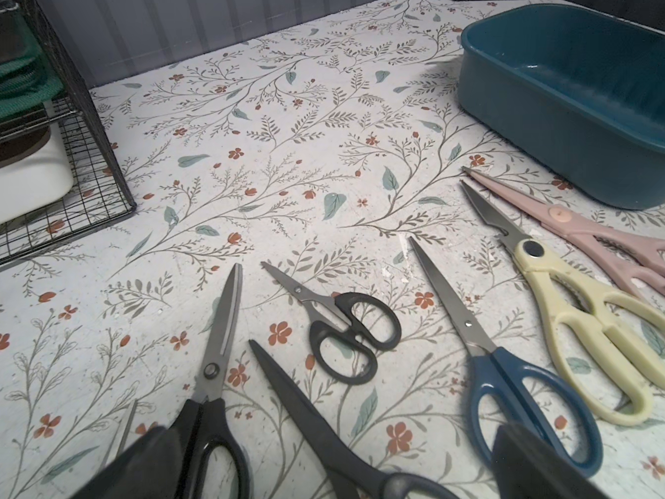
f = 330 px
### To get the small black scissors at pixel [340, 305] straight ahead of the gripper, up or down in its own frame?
For pointing at the small black scissors at pixel [340, 305], the required vertical shift in gripper coordinates is down.

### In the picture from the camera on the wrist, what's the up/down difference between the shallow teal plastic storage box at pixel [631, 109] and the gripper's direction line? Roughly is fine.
Nudge it 6 centimeters up.

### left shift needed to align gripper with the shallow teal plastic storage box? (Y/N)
N

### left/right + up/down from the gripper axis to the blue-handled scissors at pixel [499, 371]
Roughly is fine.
Move the gripper 10 centimeters right and 6 centimeters down.

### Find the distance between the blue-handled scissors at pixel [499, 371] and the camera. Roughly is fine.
The depth is 20 centimeters.

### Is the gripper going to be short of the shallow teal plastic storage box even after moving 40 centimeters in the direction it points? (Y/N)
N

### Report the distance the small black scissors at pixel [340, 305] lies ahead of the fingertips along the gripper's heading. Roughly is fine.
Close to 13 centimeters.

